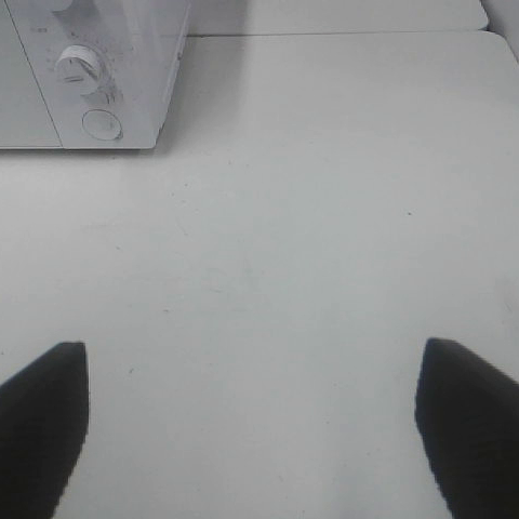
**Operator check: the round button at x=100, y=123 left or right of TCP?**
Left.

**With 96 cm more along my pointing direction, would I still be short of the round button at x=100, y=123? Yes or no?**
No.

